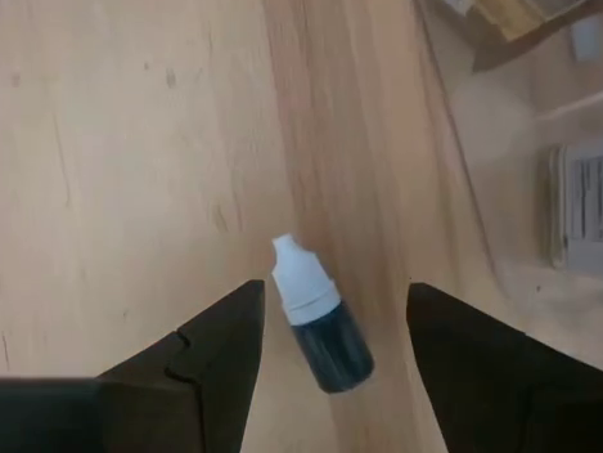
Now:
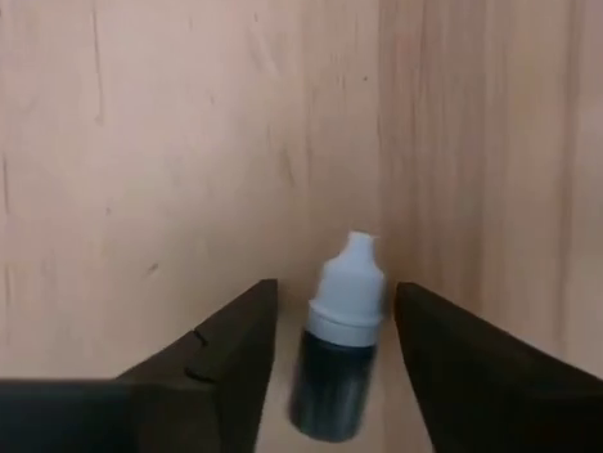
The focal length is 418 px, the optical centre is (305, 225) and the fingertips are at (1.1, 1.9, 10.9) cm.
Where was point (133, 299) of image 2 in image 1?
[111, 342]
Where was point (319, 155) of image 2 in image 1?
[245, 204]
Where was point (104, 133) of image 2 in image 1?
[73, 214]
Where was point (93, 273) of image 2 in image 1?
[76, 326]
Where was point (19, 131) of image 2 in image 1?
[4, 221]
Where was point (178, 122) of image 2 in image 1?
[131, 196]
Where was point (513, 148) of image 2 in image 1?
[398, 178]
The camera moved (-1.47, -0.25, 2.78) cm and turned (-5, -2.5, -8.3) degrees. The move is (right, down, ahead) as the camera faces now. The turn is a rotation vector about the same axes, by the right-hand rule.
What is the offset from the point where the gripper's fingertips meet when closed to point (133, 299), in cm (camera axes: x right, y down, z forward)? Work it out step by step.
Match in image 1: (111, 342)
Lens distortion: small
Without the rotation = (111, 342) rotated by (5, 2.5, 8.3) degrees = (124, 275)
Disparity in y = 275 - 299 = -24 px
Pixels from centre = 275 - 225 = 50 px
Depth = (focal length * move down - pixels from centre * move ahead) / disparity = (418 * (-0.25) - 50 * 2.78) / (-24) = (-104.5 - 139) / (-24) = -243.5 / (-24) = 10.1 cm
Right of the camera = (x - centre x) * depth / focal length = (133 - 305) * 10.1 / 418 = -4.2 cm
Down from the camera = (y - centre y) * depth / focal length = (299 - 225) * 10.1 / 418 = 1.8 cm
Offset = (right, down, depth) - fingertips = (-4.2, 1.8, 10.1) - (1.1, 1.9, 10.9) = (-5.3, -0.1, -0.8) cm
Between the fingers? no
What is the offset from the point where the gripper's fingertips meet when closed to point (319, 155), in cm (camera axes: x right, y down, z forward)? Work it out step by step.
Match in image 1: (245, 204)
Lens distortion: small
Without the rotation = (245, 204) rotated by (5, 2.5, 8.3) degrees = (269, 160)
Disparity in x = 269 - 319 = -50 px
Pixels from centre = 269 - 305 = -36 px
Depth = (focal length * move right - pixels from centre * move ahead) / disparity = (418 * (-1.47) - (-36) * 2.78) / (-50) = (-614.46 - (-100.08)) / (-50) = -514.38 / (-50) = 10.3 cm
Right of the camera = (x - centre x) * depth / focal length = (319 - 305) * 10.3 / 418 = 0.3 cm
Down from the camera = (y - centre y) * depth / focal length = (155 - 225) * 10.3 / 418 = -1.7 cm
Offset = (right, down, depth) - fingertips = (0.3, -1.7, 10.3) - (1.1, 1.9, 10.9) = (-0.8, -3.6, -0.6) cm
Between the fingers? no
